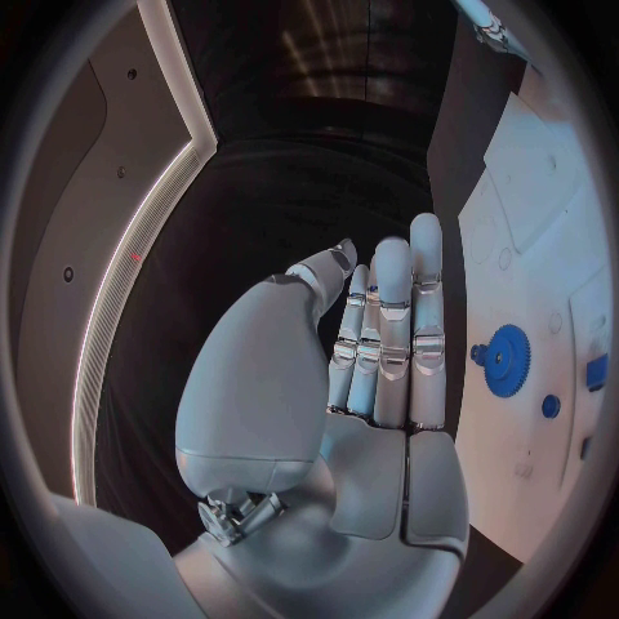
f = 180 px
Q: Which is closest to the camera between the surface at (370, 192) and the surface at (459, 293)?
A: surface at (459, 293)
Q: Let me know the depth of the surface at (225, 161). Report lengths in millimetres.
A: 1024
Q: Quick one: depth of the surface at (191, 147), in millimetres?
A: 947
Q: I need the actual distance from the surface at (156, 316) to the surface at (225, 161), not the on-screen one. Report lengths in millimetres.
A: 970
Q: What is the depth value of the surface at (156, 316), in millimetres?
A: 735
